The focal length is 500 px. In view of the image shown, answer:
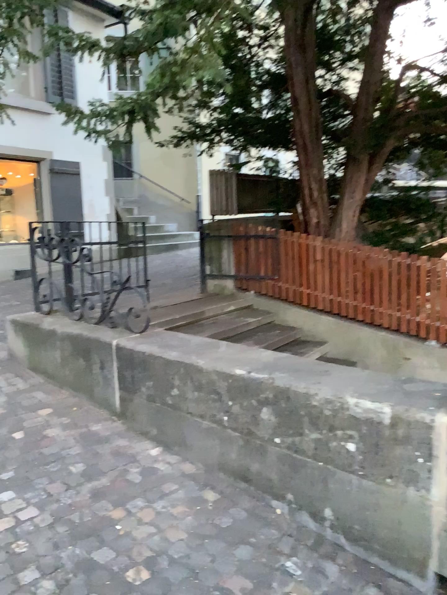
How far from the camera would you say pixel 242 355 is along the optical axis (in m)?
2.77

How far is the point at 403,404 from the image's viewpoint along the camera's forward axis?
6.61ft

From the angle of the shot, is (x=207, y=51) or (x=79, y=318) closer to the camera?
(x=207, y=51)

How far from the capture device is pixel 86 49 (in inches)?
110

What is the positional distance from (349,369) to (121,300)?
1.78 metres

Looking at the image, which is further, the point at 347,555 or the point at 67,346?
the point at 67,346

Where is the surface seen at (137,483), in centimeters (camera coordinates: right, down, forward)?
(-45, 102, 261)

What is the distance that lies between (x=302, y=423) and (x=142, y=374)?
1.21 meters

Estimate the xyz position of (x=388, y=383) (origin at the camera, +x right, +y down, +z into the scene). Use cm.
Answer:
(74, 41, 221)

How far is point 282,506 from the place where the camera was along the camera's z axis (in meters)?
2.42

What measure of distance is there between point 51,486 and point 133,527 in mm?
555

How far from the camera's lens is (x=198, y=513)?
2383 millimetres

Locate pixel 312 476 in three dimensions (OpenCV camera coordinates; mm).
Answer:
(413, 858, 2289)

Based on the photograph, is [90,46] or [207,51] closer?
[207,51]

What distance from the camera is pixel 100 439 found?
3053 millimetres

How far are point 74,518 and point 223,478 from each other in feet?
2.57

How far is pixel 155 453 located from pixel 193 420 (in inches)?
12.8

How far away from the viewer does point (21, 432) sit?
10.1 ft

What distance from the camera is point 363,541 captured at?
2.14 m

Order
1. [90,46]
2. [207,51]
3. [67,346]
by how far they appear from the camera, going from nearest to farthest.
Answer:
[207,51] < [90,46] < [67,346]

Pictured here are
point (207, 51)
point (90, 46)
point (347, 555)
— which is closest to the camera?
point (207, 51)

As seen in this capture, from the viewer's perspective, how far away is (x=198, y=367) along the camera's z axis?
2734mm

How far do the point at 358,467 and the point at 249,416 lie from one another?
0.62 m
